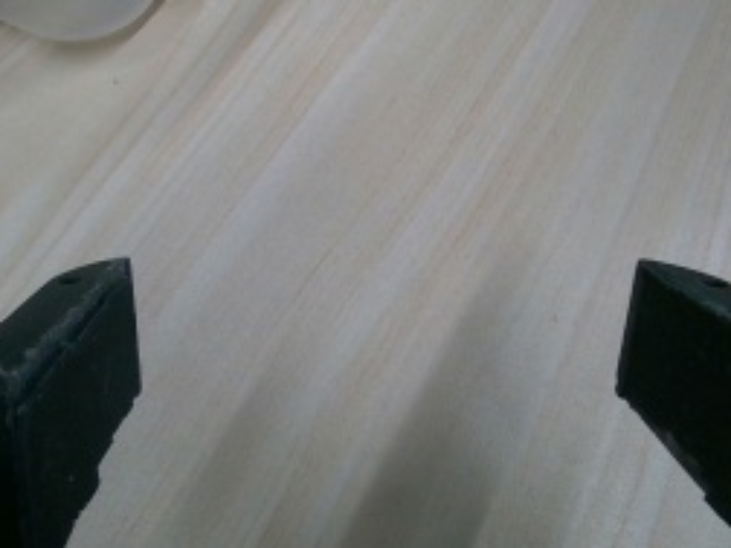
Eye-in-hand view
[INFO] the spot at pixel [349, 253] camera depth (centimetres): 15
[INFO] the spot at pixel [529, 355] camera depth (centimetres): 14
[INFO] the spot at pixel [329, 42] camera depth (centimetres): 17
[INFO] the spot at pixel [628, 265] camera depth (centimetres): 15
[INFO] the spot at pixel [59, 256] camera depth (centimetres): 14
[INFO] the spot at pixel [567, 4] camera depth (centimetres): 19
